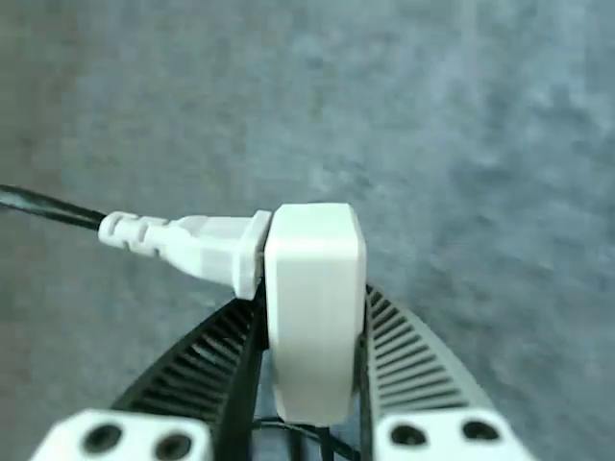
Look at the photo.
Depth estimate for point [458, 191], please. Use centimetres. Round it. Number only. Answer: 13
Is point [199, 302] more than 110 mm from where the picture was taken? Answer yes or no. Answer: yes
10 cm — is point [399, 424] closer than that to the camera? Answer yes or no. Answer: yes
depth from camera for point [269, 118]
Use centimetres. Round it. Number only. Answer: 16
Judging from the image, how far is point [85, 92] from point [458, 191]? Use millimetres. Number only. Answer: 180
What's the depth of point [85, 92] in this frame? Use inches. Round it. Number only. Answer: 8
